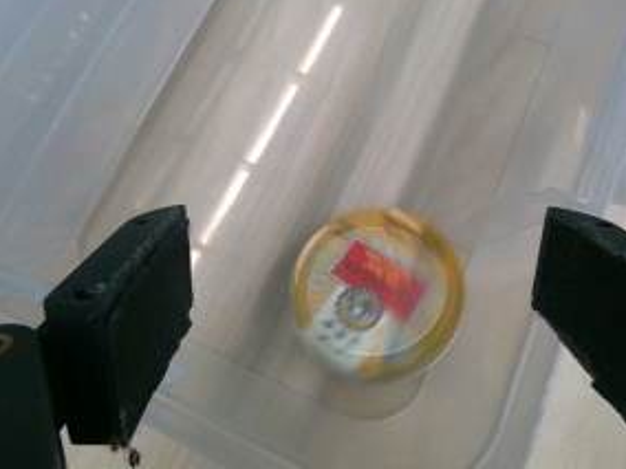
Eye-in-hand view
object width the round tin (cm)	7.1
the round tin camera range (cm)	20.1
